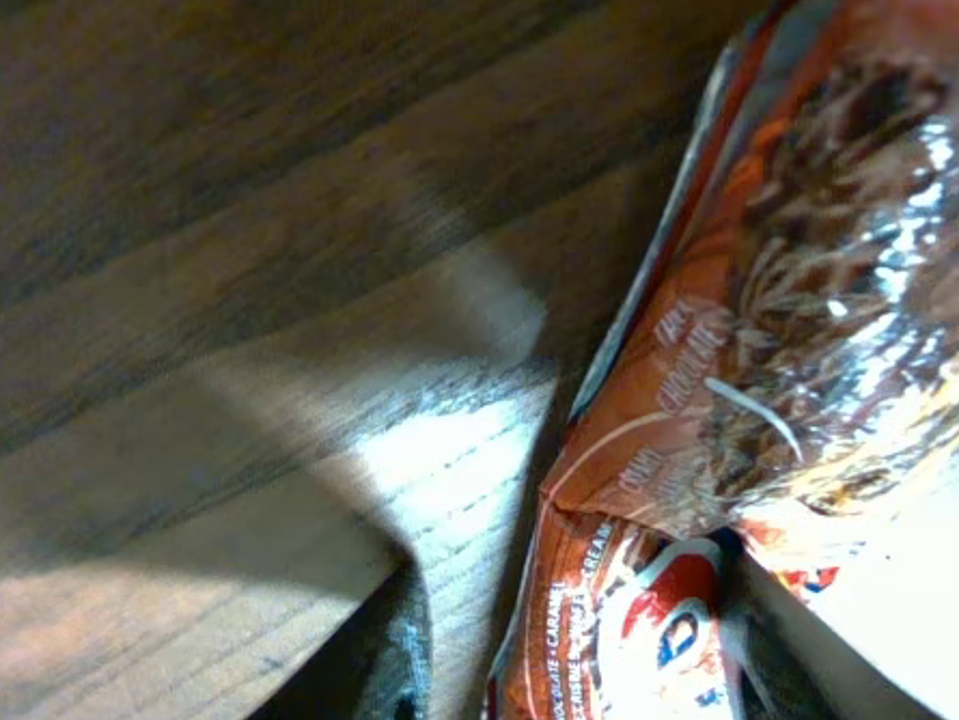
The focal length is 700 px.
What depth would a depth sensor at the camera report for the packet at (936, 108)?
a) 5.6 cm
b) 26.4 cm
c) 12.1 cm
a) 5.6 cm
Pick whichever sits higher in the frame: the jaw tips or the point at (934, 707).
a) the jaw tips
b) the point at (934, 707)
a) the jaw tips
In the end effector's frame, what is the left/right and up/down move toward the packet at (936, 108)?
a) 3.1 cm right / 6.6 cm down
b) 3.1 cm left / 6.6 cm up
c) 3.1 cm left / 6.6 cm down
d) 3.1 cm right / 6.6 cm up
d) 3.1 cm right / 6.6 cm up
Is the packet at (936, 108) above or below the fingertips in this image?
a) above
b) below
a) above
